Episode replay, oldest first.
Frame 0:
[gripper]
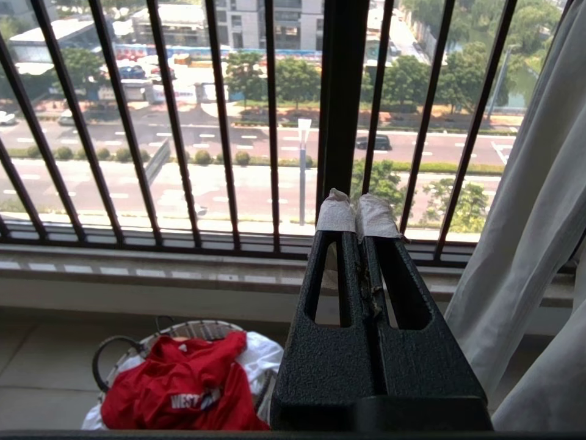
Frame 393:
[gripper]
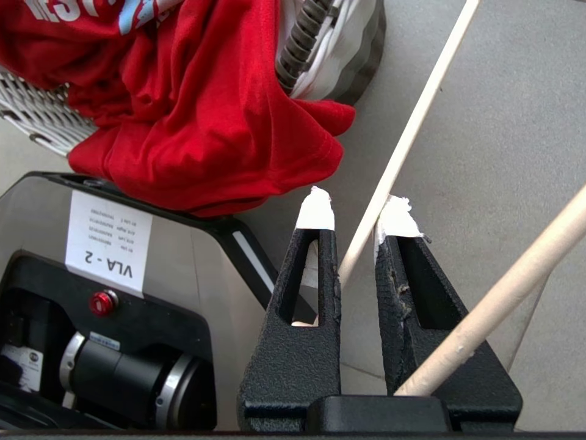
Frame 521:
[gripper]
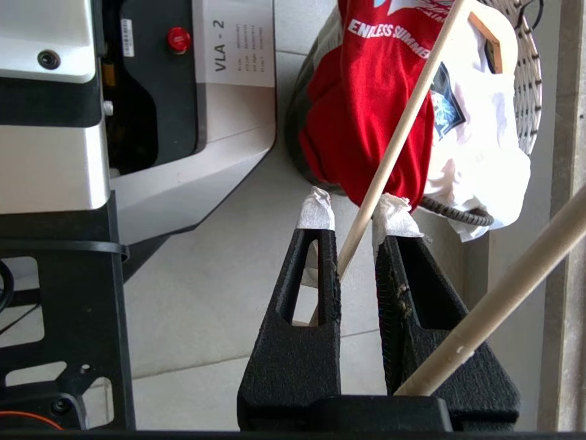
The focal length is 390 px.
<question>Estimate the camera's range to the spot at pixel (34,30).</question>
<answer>I'd say 0.241 meters.</answer>
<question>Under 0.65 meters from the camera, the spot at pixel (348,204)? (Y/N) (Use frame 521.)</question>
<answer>N</answer>
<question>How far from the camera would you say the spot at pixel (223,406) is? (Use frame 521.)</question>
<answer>I'd say 0.766 meters.</answer>
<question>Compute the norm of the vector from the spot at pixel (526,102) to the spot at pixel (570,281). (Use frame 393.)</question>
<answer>It comes to 0.253 meters.</answer>
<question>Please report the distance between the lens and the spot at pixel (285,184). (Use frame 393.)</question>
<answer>The camera is 0.268 meters from the spot at pixel (285,184).</answer>
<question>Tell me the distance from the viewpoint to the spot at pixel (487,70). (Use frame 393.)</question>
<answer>Depth: 0.515 meters.</answer>
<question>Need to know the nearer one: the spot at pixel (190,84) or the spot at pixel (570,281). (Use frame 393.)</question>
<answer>The spot at pixel (190,84), I think.</answer>
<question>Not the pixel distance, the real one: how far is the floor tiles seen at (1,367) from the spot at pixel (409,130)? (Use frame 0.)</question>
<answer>Around 1.435 meters.</answer>
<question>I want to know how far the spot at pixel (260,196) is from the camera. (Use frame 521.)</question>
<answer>I'd say 0.764 meters.</answer>
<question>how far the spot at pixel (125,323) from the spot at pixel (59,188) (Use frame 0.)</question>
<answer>Best guess: 0.512 meters.</answer>
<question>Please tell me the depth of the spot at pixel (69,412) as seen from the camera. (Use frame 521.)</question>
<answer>Estimated at 0.247 meters.</answer>
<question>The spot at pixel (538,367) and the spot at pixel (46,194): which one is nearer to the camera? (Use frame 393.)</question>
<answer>Going with the spot at pixel (46,194).</answer>
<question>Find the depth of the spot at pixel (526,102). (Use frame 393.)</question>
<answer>The spot at pixel (526,102) sits about 0.507 meters away.</answer>
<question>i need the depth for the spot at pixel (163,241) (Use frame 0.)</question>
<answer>I'd say 1.278 meters.</answer>
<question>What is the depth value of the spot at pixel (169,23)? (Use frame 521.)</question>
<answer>Maybe 0.471 meters.</answer>
